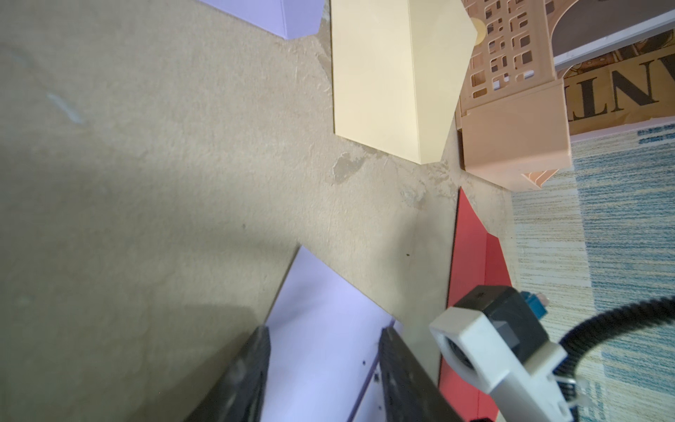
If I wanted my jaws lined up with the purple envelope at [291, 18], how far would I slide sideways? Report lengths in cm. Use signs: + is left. +1.7
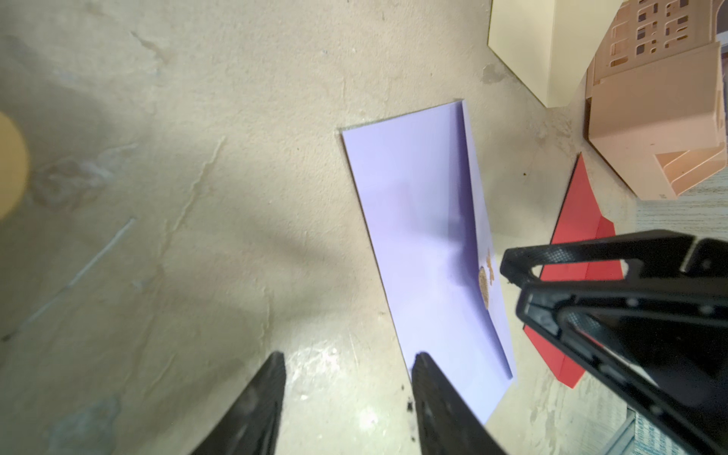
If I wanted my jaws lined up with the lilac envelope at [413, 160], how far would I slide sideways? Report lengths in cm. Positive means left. -3.6
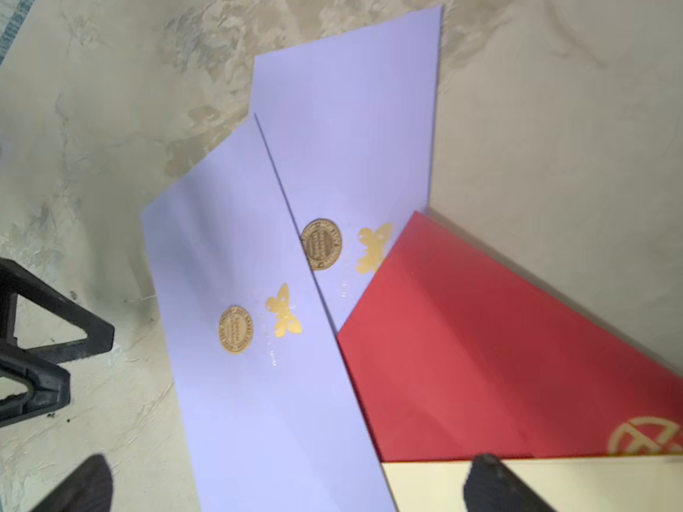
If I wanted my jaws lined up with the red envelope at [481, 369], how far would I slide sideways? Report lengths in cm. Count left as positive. -7.7
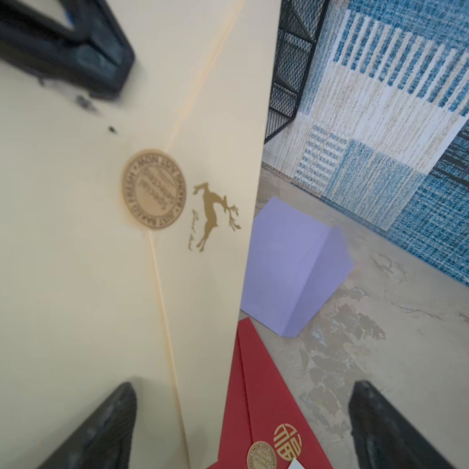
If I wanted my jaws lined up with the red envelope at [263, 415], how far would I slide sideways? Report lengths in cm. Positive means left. -1.7
